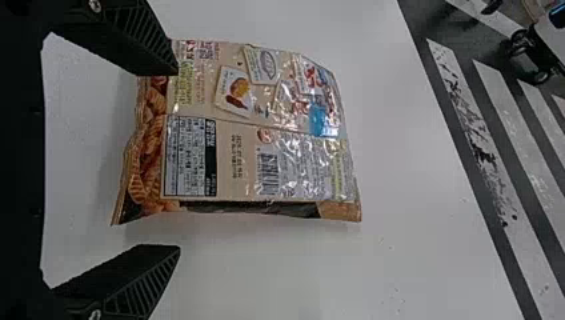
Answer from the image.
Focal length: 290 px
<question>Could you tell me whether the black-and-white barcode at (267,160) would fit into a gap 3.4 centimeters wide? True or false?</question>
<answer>true</answer>
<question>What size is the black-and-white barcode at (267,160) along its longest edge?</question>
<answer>Estimated 3.4 centimeters.</answer>
